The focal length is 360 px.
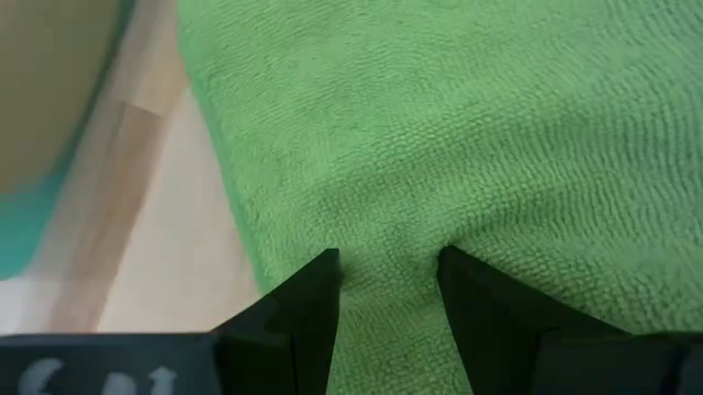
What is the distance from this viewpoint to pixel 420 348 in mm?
105

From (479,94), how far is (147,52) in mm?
132

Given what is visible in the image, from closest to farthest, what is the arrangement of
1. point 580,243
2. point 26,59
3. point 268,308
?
point 268,308 < point 580,243 < point 26,59

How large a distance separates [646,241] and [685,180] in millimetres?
18

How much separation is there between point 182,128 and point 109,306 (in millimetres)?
78

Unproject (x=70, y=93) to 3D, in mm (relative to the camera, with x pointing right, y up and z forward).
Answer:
(-113, 43, 140)

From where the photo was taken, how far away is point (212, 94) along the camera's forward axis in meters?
0.132

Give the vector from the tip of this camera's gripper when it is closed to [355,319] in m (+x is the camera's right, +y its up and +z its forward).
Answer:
(-0.010, -0.018, 0.001)

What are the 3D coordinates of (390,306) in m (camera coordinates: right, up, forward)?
(0.011, -0.032, 0.108)

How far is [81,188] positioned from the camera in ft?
0.494

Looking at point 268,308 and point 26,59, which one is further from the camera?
point 26,59

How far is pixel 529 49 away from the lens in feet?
0.338

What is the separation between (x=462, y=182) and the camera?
0.343ft

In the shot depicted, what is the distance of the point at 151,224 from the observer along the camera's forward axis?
0.139 m

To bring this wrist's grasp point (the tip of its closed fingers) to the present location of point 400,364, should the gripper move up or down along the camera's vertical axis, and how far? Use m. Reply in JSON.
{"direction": "down", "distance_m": 0.030}

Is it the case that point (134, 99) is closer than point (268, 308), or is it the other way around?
point (268, 308)

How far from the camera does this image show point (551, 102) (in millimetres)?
98

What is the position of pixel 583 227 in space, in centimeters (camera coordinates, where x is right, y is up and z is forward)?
(6.3, -0.7, 9.6)

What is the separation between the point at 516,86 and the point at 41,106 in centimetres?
16.8

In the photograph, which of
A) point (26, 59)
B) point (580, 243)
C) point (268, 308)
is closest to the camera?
point (268, 308)

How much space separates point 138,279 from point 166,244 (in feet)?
0.063

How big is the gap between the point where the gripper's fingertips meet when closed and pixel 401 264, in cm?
0.5

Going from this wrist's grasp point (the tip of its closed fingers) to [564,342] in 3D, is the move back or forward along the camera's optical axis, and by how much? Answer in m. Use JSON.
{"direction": "back", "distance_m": 0.057}

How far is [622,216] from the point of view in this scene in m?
0.094

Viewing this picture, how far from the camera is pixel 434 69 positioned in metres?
0.112

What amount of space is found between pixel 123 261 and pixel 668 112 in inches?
7.34

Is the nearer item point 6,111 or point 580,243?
point 580,243
